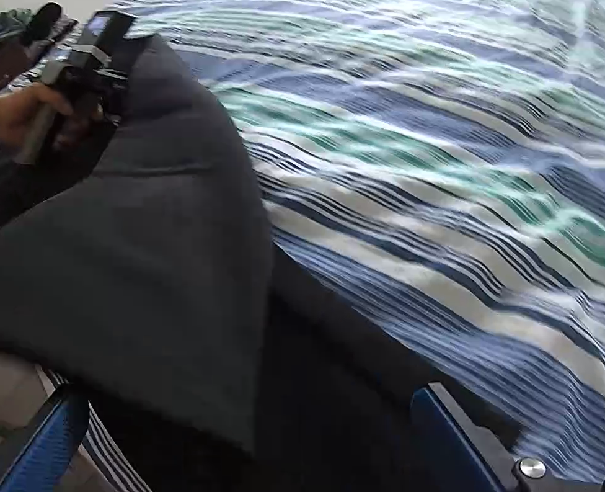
Tell me the distance from the camera to the spot at (546,275). Answer in meters. -> 0.246 m
Find the distance between the striped bedsheet at (491,147) and the spot at (296,332). Answer in meters. -> 0.272 m
how far away is the striped bedsheet at (491,147) from the camera in this shot
Answer in meters. -> 0.345 m
Estimate the distance from the camera to the spot at (382,97). Answer in meters. -> 0.426 m
I'd like the distance from the camera to the spot at (2,61). Answer in meters. -> 1.443 m
